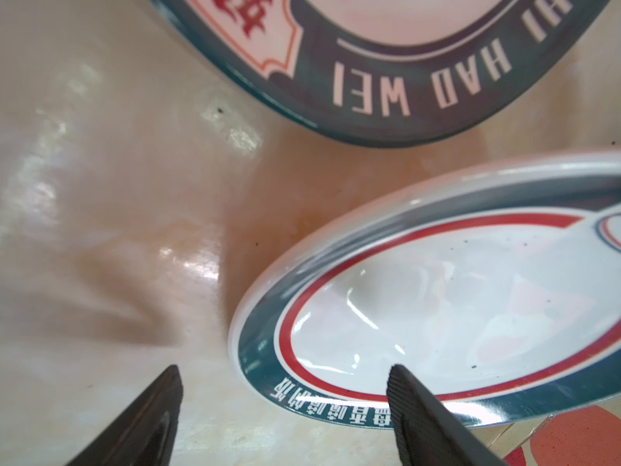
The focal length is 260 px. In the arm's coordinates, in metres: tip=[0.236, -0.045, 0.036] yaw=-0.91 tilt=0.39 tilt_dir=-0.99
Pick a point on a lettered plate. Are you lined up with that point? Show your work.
Lettered plate: at (492, 279)
Going straight down, the gripper lands at: (268, 341)
Offset right in the picture ≈ 0.082 m
Offset up in the picture ≈ 0.025 m
Picture right, in the arm's axes = (cos(yaw), sin(yaw)) = (cos(-0.91), sin(-0.91)) = (0.614, -0.790)
Picture up, in the arm's axes = (-sin(yaw), cos(yaw)) = (0.790, 0.614)
Move = offset right × picture right + offset up × picture up = 0.082 × (0.614, -0.790) + 0.025 × (0.790, 0.614) = (0.070, -0.049) m
Target = tip + move = (0.236, -0.045) + (0.070, -0.049) = (0.306, -0.094) m
Distance to move = √(0.070² + (-0.049)²) = 0.085 m
Lined up (within 0.02 m)? 0.085 ≥ 0.02, so no
